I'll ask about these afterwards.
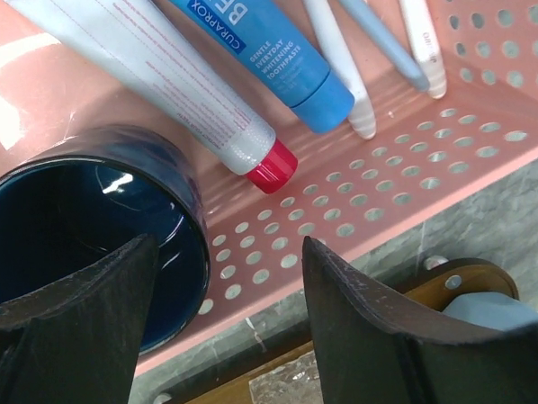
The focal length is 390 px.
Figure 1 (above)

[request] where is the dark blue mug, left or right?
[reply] left
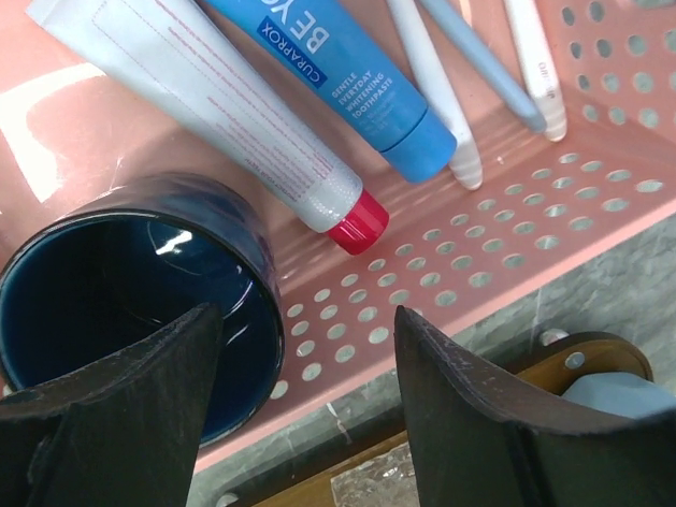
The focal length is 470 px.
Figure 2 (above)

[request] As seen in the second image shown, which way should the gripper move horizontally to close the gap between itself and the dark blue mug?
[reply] left
